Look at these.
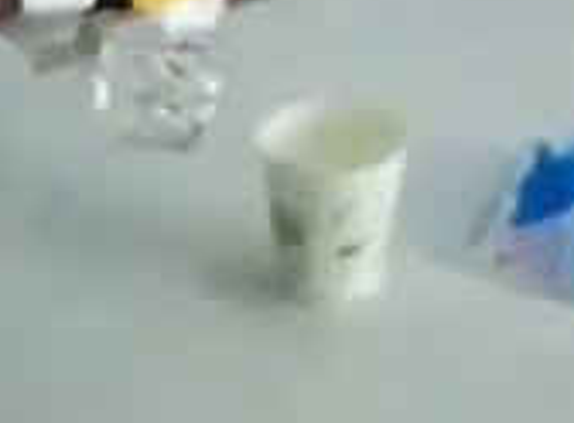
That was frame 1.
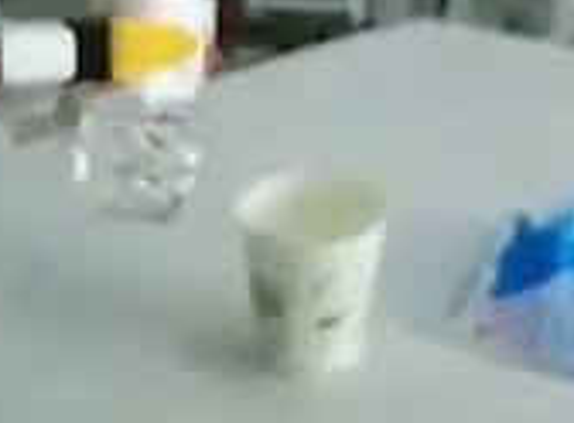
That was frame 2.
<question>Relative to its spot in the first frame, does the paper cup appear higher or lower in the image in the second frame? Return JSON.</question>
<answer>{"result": "lower"}</answer>
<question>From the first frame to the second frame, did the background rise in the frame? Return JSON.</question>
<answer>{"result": "no"}</answer>
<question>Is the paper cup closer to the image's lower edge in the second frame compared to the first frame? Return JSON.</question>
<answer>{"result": "yes"}</answer>
